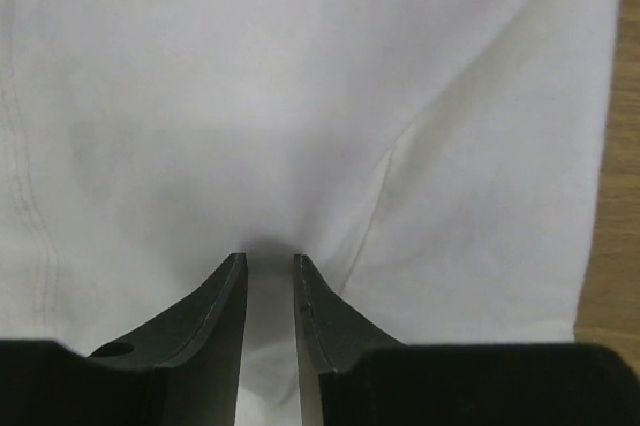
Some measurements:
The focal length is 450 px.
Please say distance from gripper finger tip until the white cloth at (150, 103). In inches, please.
Approx. 2.5 in.
